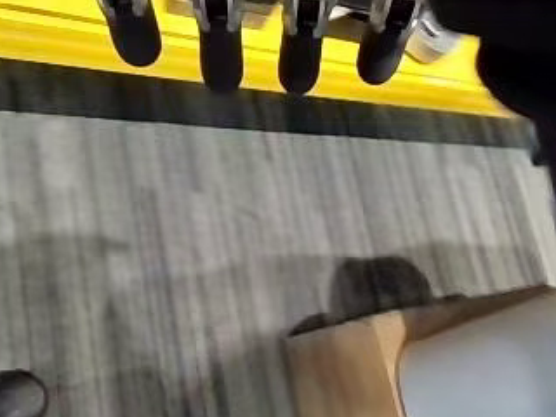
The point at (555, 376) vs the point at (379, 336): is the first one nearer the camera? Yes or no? yes
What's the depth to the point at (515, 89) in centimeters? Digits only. 7.5
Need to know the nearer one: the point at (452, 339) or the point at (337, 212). point at (452, 339)
